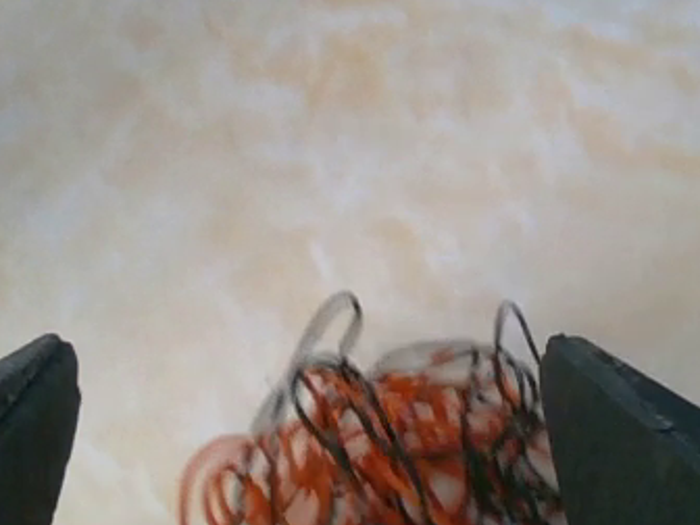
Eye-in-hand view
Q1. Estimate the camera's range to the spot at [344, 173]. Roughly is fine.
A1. 31 cm

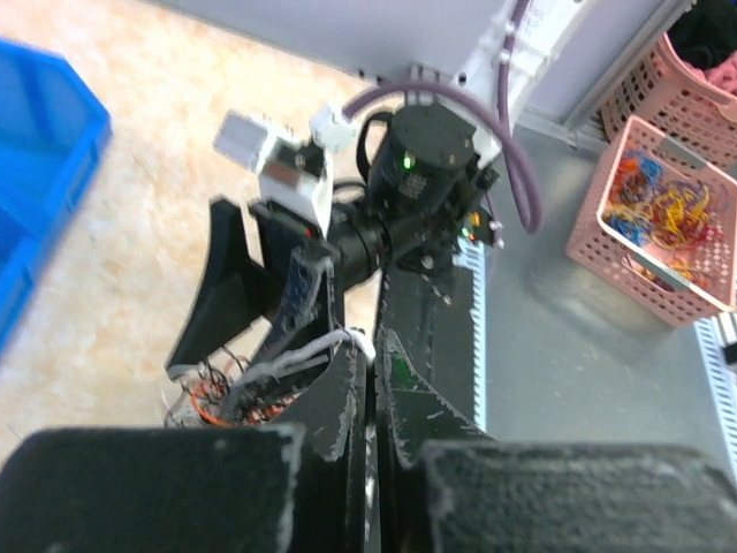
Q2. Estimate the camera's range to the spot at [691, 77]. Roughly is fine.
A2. 73 cm

